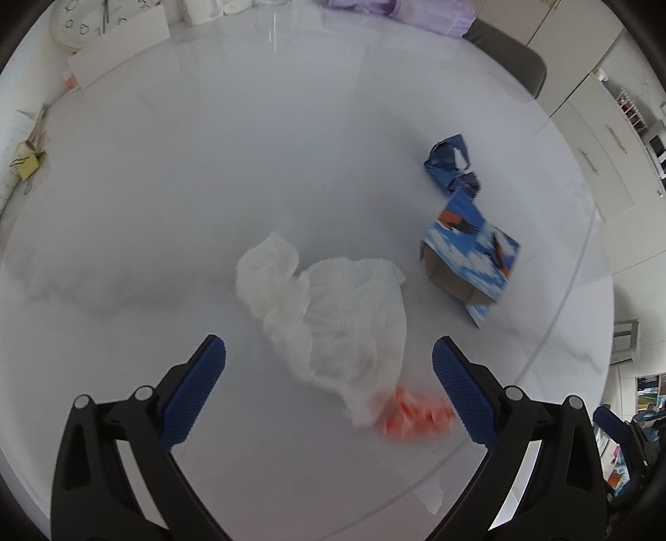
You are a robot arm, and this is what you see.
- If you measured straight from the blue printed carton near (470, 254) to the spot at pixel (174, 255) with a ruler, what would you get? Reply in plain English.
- The distance from the blue printed carton near (470, 254) to the spot at pixel (174, 255) is 18.9 centimetres.
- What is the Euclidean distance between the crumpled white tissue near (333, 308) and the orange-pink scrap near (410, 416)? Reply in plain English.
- As the crow flies, the crumpled white tissue near (333, 308) to the orange-pink scrap near (410, 416) is 7.9 centimetres.
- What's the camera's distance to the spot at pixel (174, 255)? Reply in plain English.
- The distance from the camera to the spot at pixel (174, 255) is 15.1 centimetres.
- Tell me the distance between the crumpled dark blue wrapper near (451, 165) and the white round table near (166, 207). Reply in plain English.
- Taking depth into account, the crumpled dark blue wrapper near (451, 165) and the white round table near (166, 207) are 22.0 centimetres apart.
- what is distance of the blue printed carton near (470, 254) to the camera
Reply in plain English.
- From the lens, the blue printed carton near (470, 254) is about 13.5 centimetres away.
